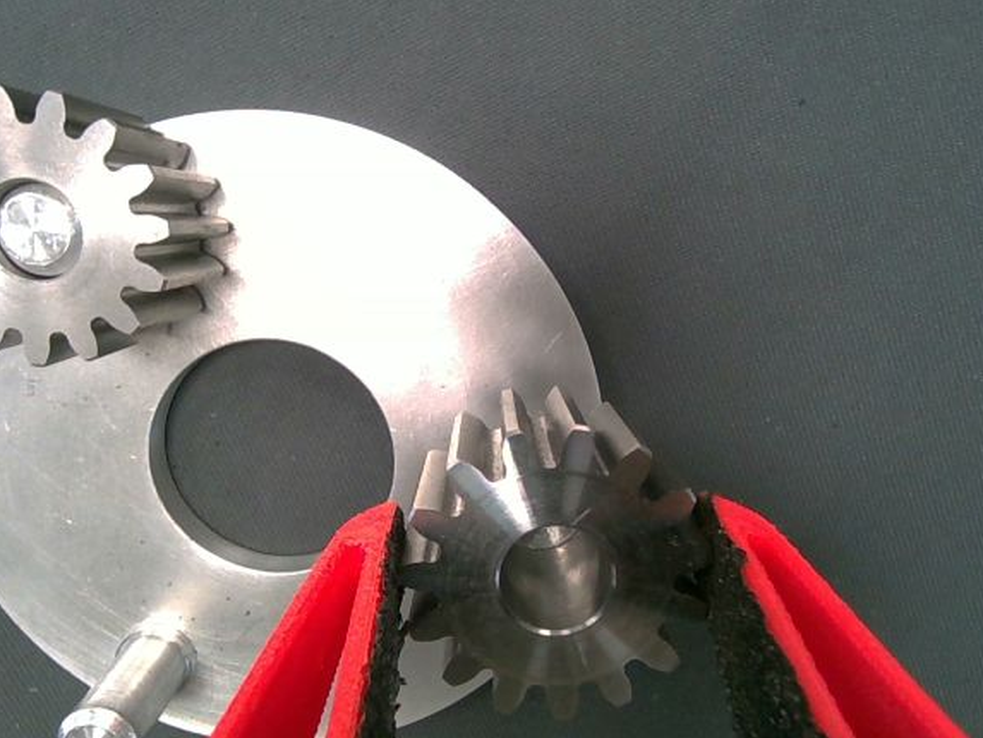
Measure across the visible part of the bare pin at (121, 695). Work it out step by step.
Physical span ~ 1.4 cm
Opposite edges: (100, 679), (156, 722)
Apparent span = sqrt((156 - 100)**2 + (722 - 679)**2) = 71 px
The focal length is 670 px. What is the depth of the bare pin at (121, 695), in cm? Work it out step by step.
Distance from the camera = focal length * physical span / apparent span = 670 * 1.4 / 71 = 13.2 cm
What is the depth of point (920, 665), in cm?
15.7
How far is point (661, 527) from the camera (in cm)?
8.6
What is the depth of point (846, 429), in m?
0.144
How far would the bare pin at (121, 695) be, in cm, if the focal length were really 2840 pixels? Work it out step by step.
Distance from the camera = focal length * physical span / apparent span = 2840 * 1.4 / 71 = 56.0 cm
